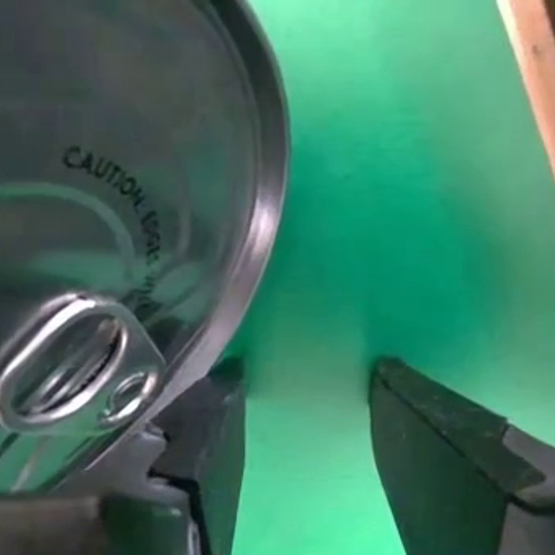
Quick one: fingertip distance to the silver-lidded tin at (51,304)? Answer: It measures 5cm.
